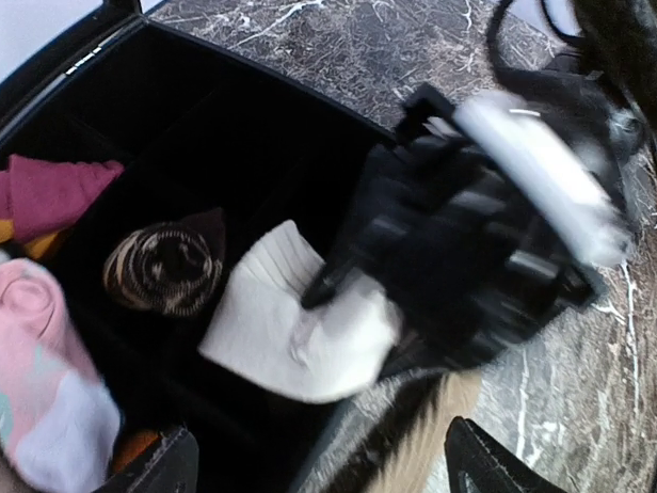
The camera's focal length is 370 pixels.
Tell me the distance from the viewpoint to the point at (291, 317).
Options: 7 centimeters | 15 centimeters | 3 centimeters | 2 centimeters
=> 15 centimeters
I need the actual distance from the point at (307, 367) to the point at (291, 317), not the on-screen one. Answer in centimetres.
=> 2 centimeters
Need depth of the point at (386, 378) from the camera.
Options: 15 centimeters | 24 centimeters
=> 15 centimeters
Figure out whether the point at (45, 100) or the point at (146, 431) is nearer the camera.
Options: the point at (146, 431) | the point at (45, 100)
=> the point at (146, 431)
What is the distance between the camera and the point at (171, 367)?
Options: 5 centimeters | 26 centimeters | 9 centimeters | 15 centimeters
=> 15 centimeters
Estimate how far from the lens the point at (307, 367) is.
Options: 13 centimeters | 21 centimeters
=> 13 centimeters
The point at (172, 263) — depth?
Options: 52 centimeters | 13 centimeters | 27 centimeters | 104 centimeters
=> 13 centimeters
What's the distance between the point at (171, 367) and the point at (172, 263)?
Options: 5 centimeters | 4 centimeters | 3 centimeters
=> 5 centimeters
